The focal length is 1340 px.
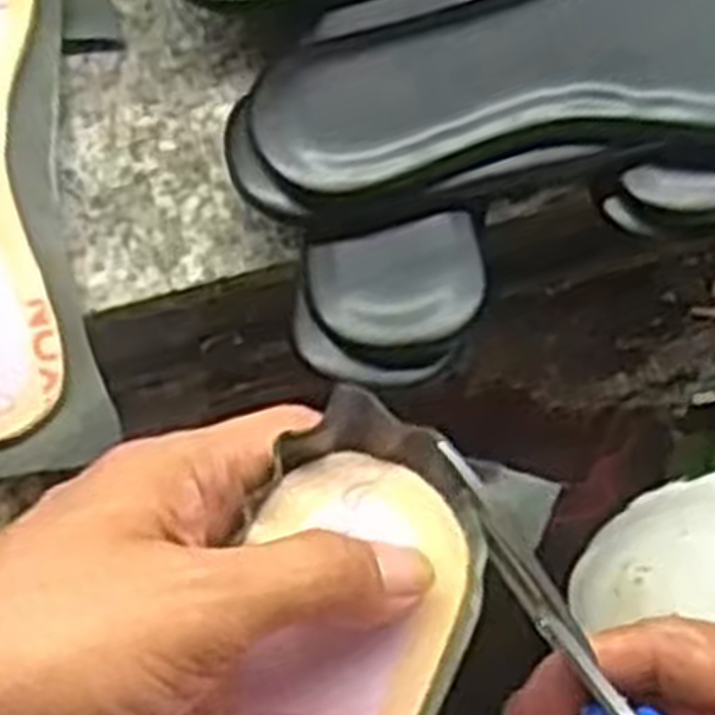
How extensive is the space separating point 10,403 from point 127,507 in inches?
8.44

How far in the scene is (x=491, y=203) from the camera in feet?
1.80

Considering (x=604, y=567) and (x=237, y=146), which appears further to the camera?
(x=604, y=567)

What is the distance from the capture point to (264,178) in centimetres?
49.8

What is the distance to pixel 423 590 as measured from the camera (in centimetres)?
34.0

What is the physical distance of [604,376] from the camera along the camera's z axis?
2.031ft

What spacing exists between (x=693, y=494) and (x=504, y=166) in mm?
199

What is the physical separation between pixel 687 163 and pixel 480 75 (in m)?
0.09

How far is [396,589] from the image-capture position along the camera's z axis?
1.100 ft

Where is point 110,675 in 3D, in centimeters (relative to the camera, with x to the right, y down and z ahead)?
(-5.2, 6.7, 28.3)

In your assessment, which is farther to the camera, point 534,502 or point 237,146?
point 237,146

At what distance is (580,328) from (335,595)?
32.4 centimetres

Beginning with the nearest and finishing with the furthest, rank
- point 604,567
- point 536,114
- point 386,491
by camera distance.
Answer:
1. point 386,491
2. point 536,114
3. point 604,567

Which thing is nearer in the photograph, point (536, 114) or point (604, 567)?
point (536, 114)

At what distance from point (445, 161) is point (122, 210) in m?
0.13

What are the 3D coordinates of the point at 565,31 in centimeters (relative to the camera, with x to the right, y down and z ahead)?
(8.0, -12.4, 51.9)

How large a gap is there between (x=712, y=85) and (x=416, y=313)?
0.14 metres

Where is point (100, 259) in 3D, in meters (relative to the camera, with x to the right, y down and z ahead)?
(-0.101, -0.038, 0.536)

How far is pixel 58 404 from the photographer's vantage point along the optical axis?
51.1 cm

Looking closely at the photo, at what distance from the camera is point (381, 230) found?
509mm

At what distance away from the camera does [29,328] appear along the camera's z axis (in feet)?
1.68

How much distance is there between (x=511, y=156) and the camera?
1.674ft

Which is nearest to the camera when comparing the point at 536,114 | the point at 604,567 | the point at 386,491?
the point at 386,491
